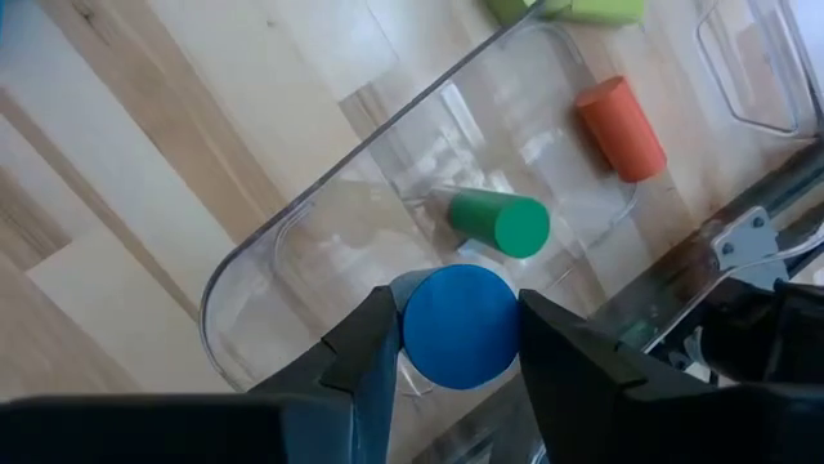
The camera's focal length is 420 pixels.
3D distance between the blue cylinder at (460, 321) and the green cylinder at (496, 221):
11 cm
the green cylinder at (496, 221) est. width:
3 cm
deeper object, the green cylinder at (496, 221) vs the blue cylinder at (460, 321):
The green cylinder
